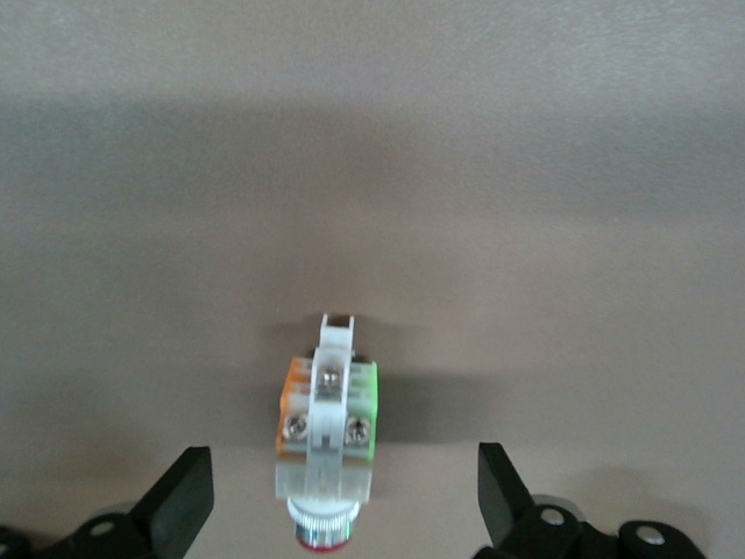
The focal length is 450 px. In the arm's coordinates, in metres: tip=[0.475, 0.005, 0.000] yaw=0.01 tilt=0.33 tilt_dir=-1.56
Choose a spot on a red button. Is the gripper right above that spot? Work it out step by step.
Red button: pixel (328, 443)
Going straight down, the gripper lands at: (347, 455)
Gap right in the image ~ -0.004 m
Gap up in the image ~ 0.027 m
Image right, in the arm's axes = (cos(yaw), sin(yaw)) = (cos(0.01), sin(0.01)) = (1.000, 0.010)
Image up, in the arm's axes = (-sin(yaw), cos(yaw)) = (-0.010, 1.000)
Move = gap right * image right + gap up * image up = -0.004 * (1.000, 0.010) + 0.027 * (-0.010, 1.000) = (-0.004, 0.027) m
Goal = tip + move = (0.475, 0.005) + (-0.004, 0.027) = (0.471, 0.032) m
Distance to move = sqrt((-0.004)**2 + 0.027**2) = 0.027 m
Lined up (within 0.02 m)? 0.027 >= 0.02, so no
